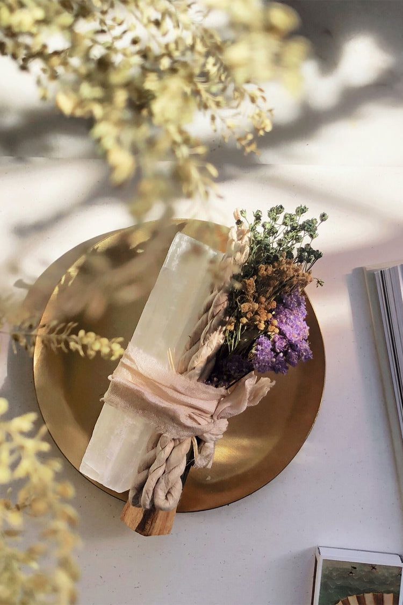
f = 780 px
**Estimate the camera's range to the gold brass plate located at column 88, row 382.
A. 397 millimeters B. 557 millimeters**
A. 397 millimeters

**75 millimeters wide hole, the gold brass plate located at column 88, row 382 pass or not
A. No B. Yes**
A. No

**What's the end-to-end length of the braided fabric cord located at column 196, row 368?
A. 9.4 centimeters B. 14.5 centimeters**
B. 14.5 centimeters

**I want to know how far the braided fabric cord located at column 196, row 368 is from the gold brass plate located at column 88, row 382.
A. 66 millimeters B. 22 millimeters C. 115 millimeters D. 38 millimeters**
A. 66 millimeters

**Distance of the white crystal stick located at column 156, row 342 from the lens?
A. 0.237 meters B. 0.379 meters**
B. 0.379 meters

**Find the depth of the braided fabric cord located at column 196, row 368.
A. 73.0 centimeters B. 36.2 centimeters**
B. 36.2 centimeters

